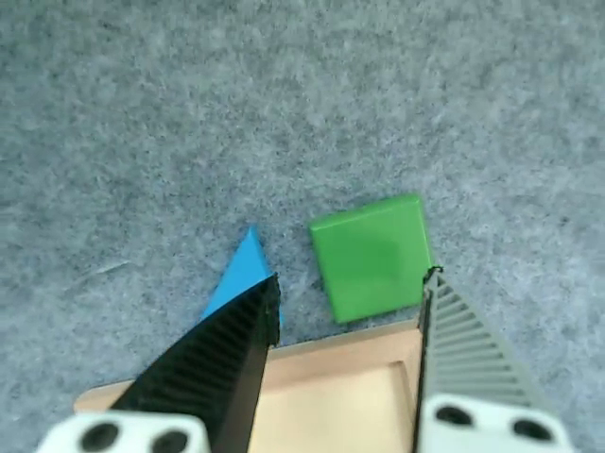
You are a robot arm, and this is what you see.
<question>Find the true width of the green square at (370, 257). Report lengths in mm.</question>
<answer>35 mm wide.</answer>
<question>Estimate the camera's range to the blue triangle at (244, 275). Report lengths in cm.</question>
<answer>Somewhere near 13.7 cm.</answer>
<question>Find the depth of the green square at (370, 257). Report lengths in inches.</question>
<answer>Somewhere near 5.3 in.</answer>
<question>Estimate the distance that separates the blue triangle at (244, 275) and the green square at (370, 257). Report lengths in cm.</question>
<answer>I get 4.0 cm.</answer>
